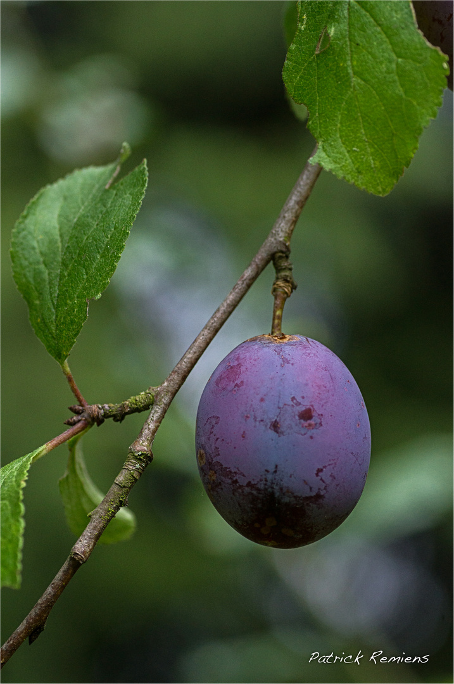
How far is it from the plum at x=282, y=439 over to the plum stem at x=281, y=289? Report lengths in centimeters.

~3.7 centimetres

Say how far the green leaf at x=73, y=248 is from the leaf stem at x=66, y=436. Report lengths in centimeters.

~4.0 centimetres

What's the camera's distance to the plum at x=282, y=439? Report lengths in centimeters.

~15.8 centimetres

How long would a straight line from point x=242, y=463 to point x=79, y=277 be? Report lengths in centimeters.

~5.2 centimetres

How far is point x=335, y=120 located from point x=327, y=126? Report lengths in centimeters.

~0.2 centimetres

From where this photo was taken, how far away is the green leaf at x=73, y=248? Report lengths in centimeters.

~18.1 centimetres

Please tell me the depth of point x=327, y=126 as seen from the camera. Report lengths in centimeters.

~15.9 centimetres

